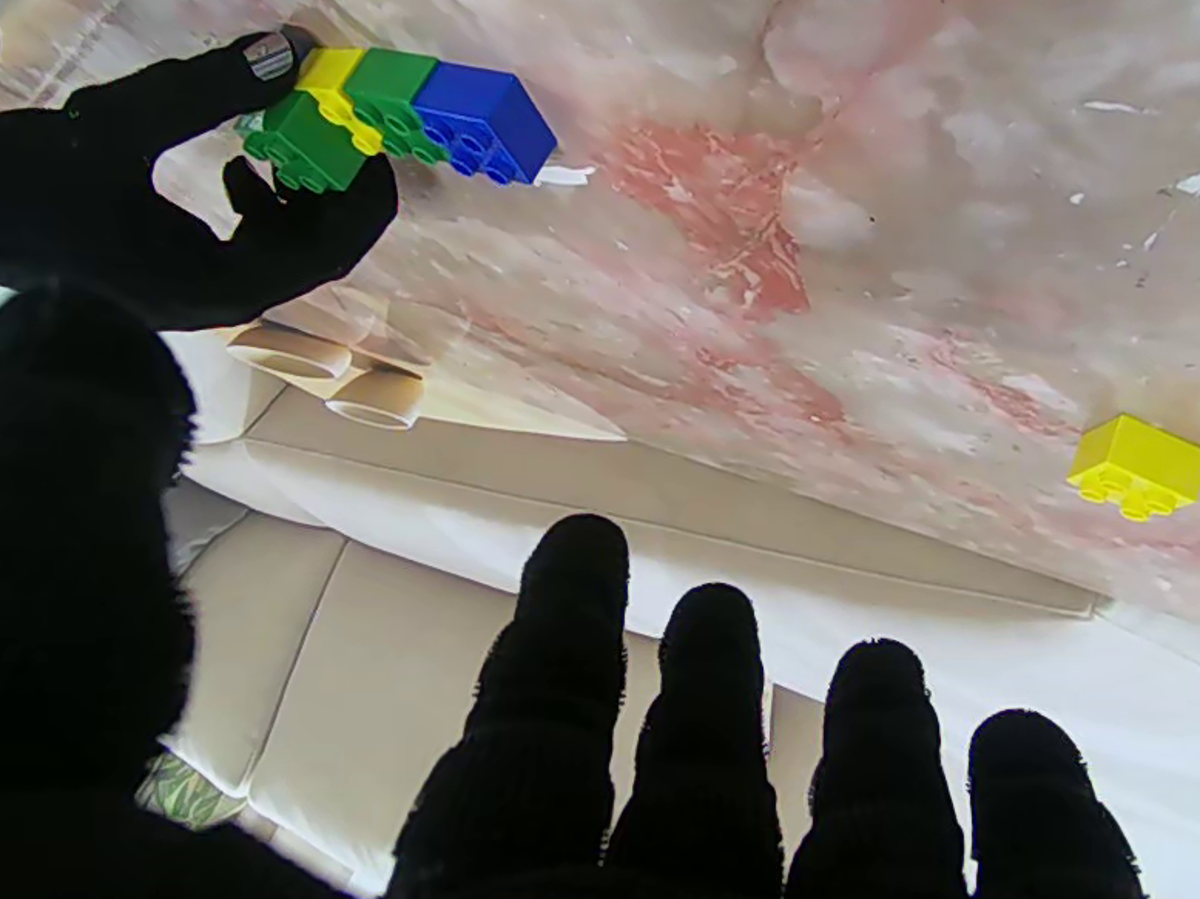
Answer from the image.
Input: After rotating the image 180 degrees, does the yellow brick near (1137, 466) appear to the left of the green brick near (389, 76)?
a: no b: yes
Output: b
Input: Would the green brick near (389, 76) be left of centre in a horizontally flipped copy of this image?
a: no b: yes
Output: a
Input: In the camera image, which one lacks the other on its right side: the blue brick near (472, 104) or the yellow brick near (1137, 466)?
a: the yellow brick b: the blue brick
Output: a
